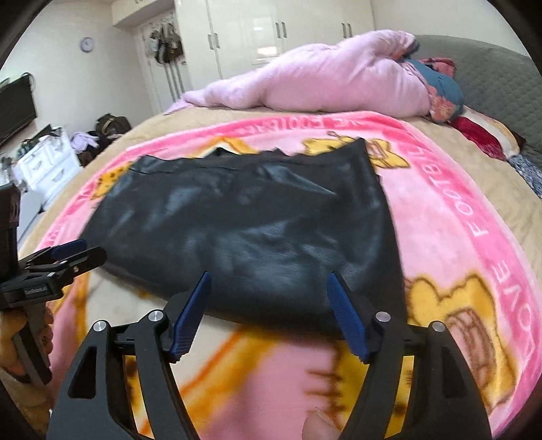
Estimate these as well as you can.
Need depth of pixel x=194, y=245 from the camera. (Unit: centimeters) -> Approx. 20.2 centimeters.
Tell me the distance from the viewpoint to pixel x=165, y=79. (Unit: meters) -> Approx. 2.372 meters.
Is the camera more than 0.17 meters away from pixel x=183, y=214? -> Yes.
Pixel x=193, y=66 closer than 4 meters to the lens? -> Yes.
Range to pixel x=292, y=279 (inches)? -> Approx. 5.8 inches.
